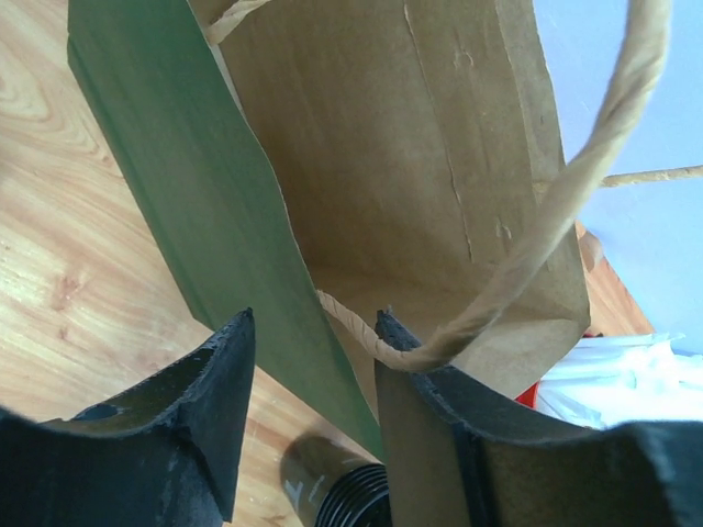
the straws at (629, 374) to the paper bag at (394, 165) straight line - 227 mm
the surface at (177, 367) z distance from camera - 95 mm
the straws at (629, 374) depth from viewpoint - 337 mm
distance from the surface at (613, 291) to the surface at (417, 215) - 590 mm
